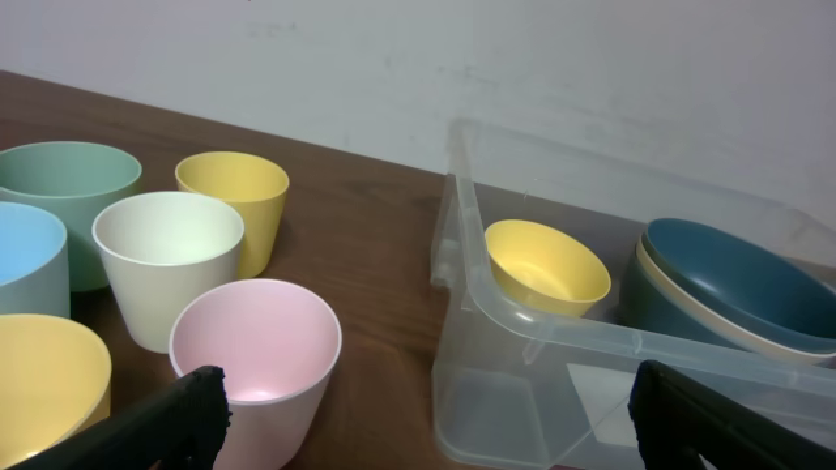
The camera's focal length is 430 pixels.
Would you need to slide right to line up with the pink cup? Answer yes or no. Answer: No.
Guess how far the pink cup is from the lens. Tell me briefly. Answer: From where the picture was taken, the pink cup is about 23.7 centimetres away.
